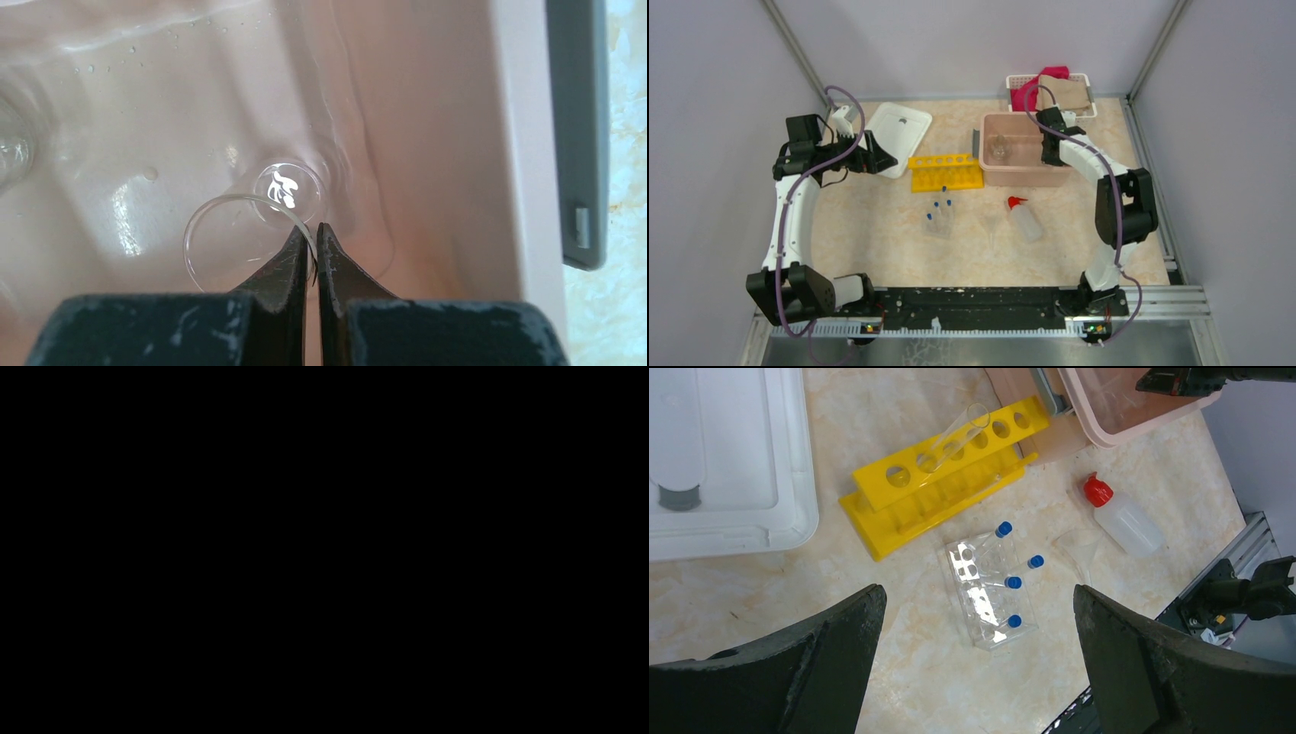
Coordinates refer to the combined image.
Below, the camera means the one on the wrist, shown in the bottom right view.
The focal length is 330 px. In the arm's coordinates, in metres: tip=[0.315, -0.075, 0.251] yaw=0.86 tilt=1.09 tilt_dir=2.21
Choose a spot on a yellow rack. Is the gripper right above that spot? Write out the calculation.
Yellow rack: pixel (901, 524)
Where the gripper would land: (893, 602)
Offset right in the picture ~ 0.001 m
Offset up in the picture ~ 0.084 m
Picture right, in the arm's axes = (cos(yaw), sin(yaw)) = (cos(0.86), sin(0.86)) = (0.652, 0.758)
Picture up, in the arm's axes = (-sin(yaw), cos(yaw)) = (-0.758, 0.652)
Move = offset right * picture right + offset up * picture up = 0.001 * (0.652, 0.758) + 0.084 * (-0.758, 0.652) = (-0.063, 0.056) m
Target = tip + move = (0.315, -0.075) + (-0.063, 0.056) = (0.252, -0.019) m
Length of the move = sqrt((-0.063)**2 + 0.056**2) = 0.084 m
Lined up (within 0.02 m)? 0.084 >= 0.02, so no
